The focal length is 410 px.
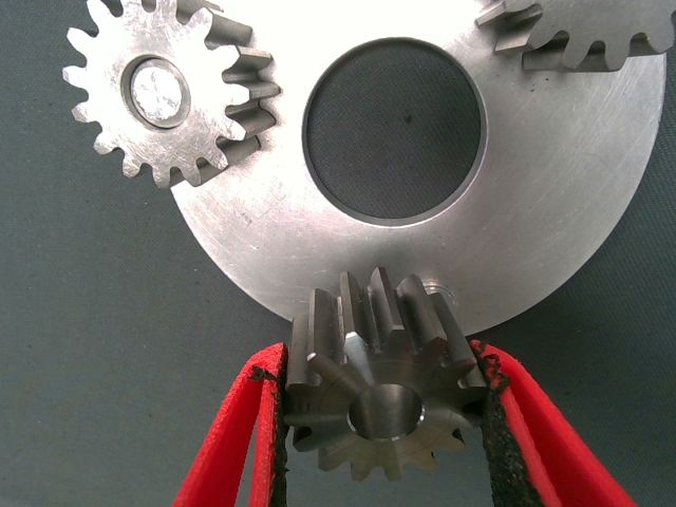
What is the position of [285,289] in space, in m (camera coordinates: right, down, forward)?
(-0.020, 0.014, 0.138)

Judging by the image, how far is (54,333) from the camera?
0.165 meters

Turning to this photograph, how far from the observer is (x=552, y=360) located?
0.489 feet

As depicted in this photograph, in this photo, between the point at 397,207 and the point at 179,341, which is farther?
the point at 179,341

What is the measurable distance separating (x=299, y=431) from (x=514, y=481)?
0.042 m

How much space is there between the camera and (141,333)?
0.529 feet

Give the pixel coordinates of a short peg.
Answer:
[438, 286]

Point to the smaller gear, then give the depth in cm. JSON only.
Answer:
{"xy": [382, 391], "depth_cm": 8.2}

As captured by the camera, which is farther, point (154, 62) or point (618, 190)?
point (618, 190)

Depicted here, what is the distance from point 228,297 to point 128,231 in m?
0.042

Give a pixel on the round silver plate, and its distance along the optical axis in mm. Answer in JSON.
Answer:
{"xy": [570, 210], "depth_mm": 122}

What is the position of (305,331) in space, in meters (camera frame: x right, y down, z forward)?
(-0.009, 0.018, 0.089)

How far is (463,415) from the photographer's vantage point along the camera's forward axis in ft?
0.274

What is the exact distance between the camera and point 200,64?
3.46 inches

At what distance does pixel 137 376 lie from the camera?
0.170 metres

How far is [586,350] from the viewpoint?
0.482 ft

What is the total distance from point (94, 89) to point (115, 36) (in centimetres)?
1.3

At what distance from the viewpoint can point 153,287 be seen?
0.152 metres

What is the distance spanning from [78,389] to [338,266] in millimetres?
134

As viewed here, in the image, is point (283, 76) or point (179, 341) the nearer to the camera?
point (283, 76)
